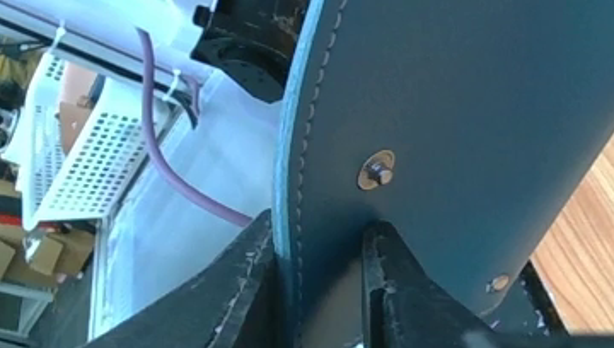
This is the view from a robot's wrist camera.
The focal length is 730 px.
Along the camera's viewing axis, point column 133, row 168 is 974 millimetres out.
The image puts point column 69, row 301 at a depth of 4209 millimetres.
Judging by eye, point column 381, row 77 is 114 millimetres from the camera.
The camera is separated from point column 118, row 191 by 992 millimetres.
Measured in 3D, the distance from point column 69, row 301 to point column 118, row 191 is 3459 millimetres.
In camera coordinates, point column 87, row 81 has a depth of 1032 millimetres.
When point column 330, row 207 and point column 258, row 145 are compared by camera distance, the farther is point column 258, row 145.
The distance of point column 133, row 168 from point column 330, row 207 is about 881 millimetres.
